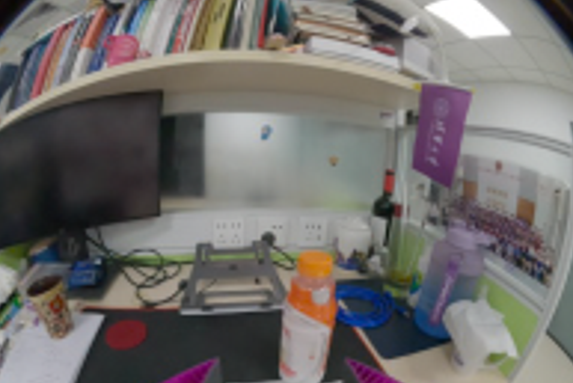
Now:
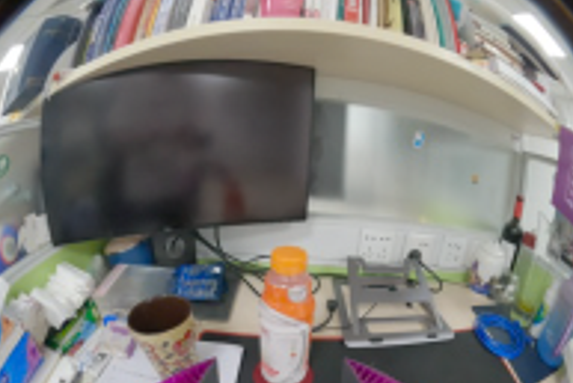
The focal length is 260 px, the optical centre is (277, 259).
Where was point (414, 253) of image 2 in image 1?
[266, 236]
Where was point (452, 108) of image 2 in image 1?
[302, 98]
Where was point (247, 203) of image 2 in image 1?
[114, 206]
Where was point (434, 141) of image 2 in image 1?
[281, 132]
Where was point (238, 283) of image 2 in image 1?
[117, 273]
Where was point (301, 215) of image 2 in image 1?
[156, 212]
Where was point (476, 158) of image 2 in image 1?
[333, 142]
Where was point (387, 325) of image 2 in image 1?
[227, 297]
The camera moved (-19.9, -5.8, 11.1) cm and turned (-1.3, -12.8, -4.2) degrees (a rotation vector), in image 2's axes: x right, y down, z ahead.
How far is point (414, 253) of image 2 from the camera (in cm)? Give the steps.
Same point in image 1: (266, 236)
Lens distortion: too large to triangulate
Estimated depth: about 56.8 cm
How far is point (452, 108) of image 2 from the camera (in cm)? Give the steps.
Same point in image 1: (302, 98)
Lens distortion: too large to triangulate
Estimated depth: about 42.9 cm
